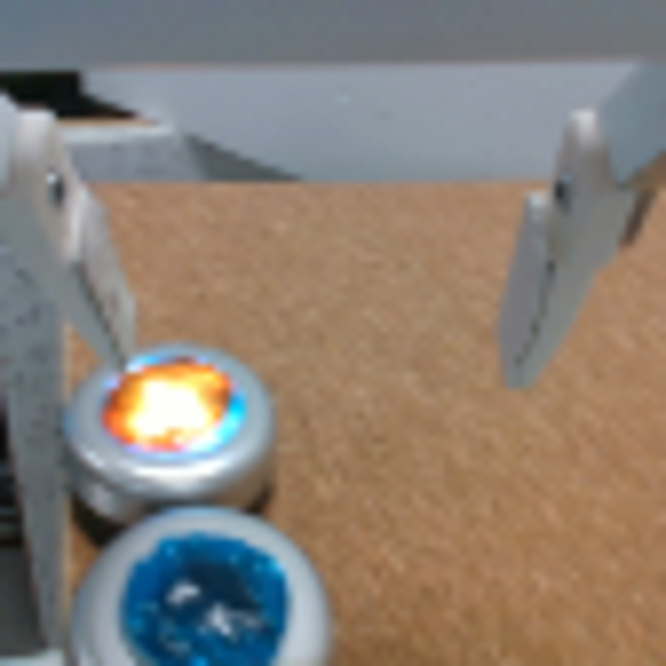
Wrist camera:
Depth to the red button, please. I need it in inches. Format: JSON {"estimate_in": 10.3}
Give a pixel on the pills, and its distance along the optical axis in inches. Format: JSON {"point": null, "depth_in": null}
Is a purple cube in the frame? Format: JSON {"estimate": false}
